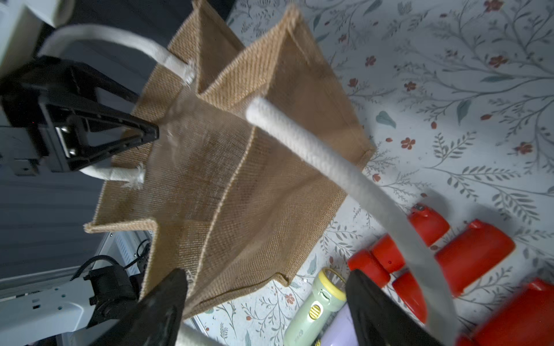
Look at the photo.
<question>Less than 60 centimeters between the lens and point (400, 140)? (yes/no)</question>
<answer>Yes.</answer>
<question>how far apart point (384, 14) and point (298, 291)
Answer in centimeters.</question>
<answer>Just about 45 centimeters.</answer>
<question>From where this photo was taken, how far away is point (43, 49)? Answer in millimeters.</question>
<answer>Somewhere near 179 millimeters.</answer>
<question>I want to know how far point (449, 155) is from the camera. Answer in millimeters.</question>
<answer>Point (449, 155) sits about 251 millimeters away.</answer>
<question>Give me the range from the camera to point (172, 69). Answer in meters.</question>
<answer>That's 0.19 meters.</answer>
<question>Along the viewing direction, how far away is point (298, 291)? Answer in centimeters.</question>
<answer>32 centimeters, roughly.</answer>
